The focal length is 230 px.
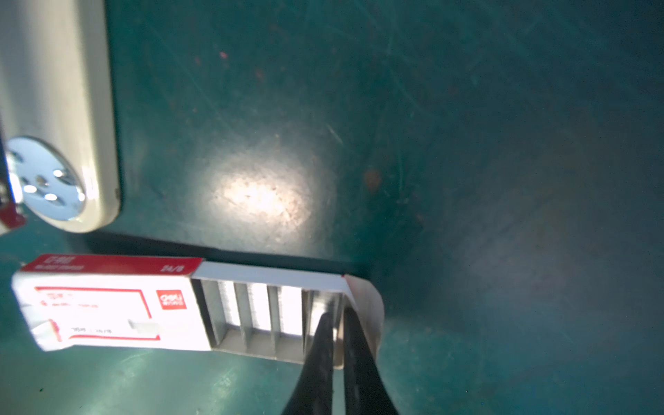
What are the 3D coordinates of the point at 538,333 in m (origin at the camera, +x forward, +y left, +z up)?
(0.083, -0.073, -0.048)

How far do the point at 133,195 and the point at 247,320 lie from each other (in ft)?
0.206

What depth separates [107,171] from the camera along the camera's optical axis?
0.080 meters

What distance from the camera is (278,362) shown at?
0.112 metres

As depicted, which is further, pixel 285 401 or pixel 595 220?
pixel 285 401

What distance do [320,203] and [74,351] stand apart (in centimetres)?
17.9

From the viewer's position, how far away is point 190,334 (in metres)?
0.090

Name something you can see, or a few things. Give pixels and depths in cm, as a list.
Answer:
- beige tray (83, 104): 6.8 cm
- white-and-red box (108, 312): 8.5 cm

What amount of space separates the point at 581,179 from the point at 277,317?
10.8 centimetres

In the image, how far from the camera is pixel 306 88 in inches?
2.47

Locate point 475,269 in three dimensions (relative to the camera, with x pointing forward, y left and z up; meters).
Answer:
(0.077, -0.047, -0.024)

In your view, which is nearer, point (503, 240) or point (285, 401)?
point (503, 240)

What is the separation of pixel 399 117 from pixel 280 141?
3.4cm

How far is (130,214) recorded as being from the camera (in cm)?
8.9

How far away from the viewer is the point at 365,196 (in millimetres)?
72

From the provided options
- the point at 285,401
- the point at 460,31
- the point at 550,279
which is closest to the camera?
the point at 460,31

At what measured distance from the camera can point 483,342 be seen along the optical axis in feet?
0.290

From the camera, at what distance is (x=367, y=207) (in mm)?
73
